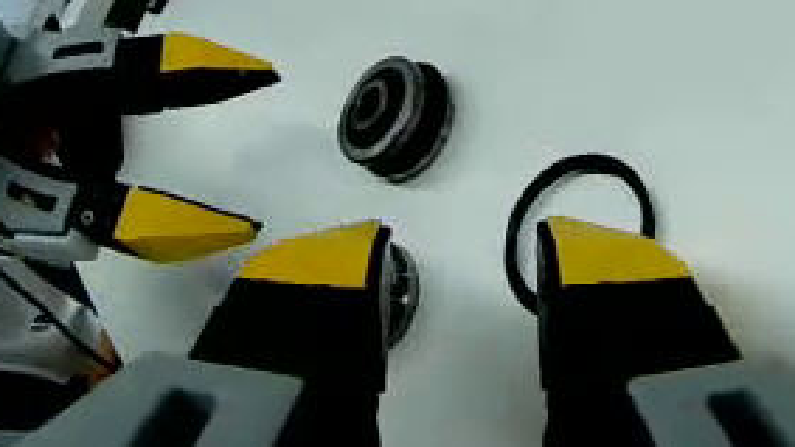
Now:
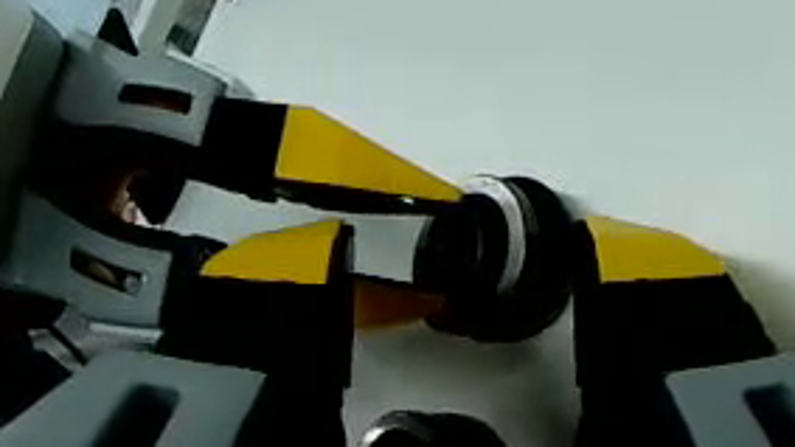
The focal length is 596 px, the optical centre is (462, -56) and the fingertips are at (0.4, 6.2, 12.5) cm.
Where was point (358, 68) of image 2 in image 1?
[298, 71]
